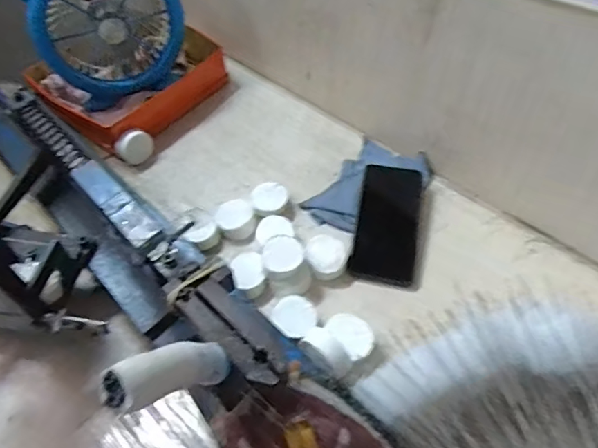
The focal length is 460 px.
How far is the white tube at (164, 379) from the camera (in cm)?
26.9
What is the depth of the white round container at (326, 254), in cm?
54.0
